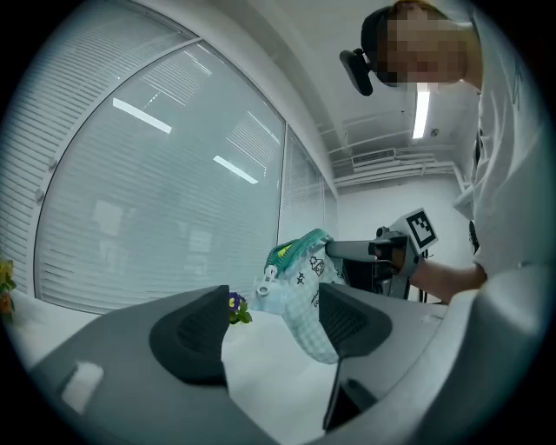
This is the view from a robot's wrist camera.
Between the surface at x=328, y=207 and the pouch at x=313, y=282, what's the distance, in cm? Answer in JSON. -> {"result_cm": 213.1}
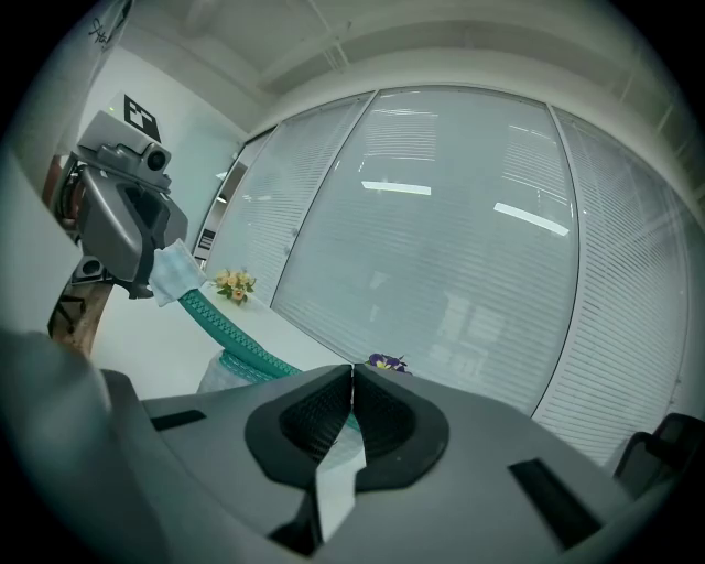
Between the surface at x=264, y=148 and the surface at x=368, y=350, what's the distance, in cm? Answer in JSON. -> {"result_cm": 185.3}
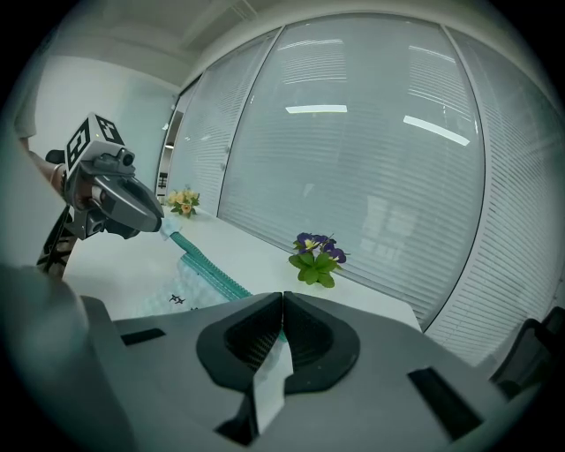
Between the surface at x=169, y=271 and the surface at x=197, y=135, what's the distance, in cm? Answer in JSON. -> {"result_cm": 109.1}
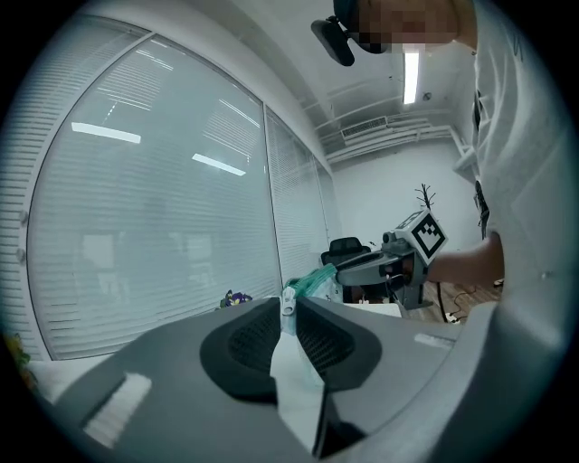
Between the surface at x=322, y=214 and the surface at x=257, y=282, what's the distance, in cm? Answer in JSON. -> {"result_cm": 129.7}
